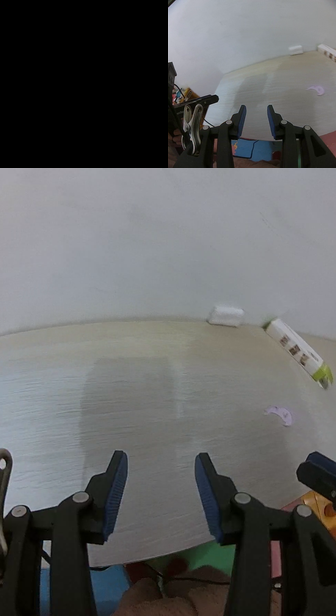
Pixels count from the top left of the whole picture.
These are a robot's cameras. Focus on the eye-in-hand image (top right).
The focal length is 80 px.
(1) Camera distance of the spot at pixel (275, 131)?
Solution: 6.5 cm.
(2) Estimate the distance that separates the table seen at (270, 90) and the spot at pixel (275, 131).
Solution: 23.8 cm.
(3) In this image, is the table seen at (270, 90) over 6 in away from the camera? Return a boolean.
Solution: True
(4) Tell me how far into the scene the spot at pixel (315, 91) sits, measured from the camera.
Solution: 20.0 cm.
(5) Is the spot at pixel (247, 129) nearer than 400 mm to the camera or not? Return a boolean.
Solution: True
